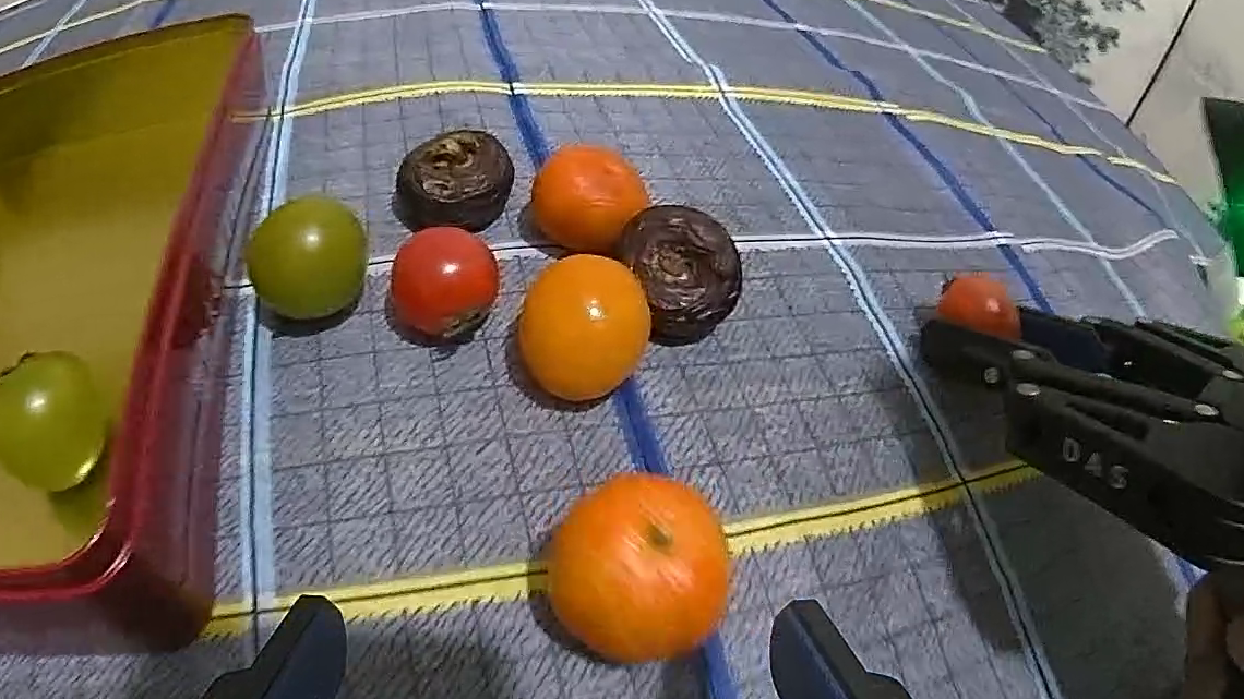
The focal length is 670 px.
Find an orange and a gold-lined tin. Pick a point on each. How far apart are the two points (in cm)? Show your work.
Orange: pixel (637, 566), depth ≈ 13.1 cm
Gold-lined tin: pixel (177, 299), depth ≈ 13.7 cm
Offset in the image plane ≈ 12.0 cm
Depth offset = 13.7 − 13.1 = 0.6 cm
Total distance = √(offset in the image plane² + depth offset²) = √(12.0² + 0.6²) = 12.0 cm
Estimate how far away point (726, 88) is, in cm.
29.8
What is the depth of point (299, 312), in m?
0.18
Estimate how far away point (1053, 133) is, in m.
0.36
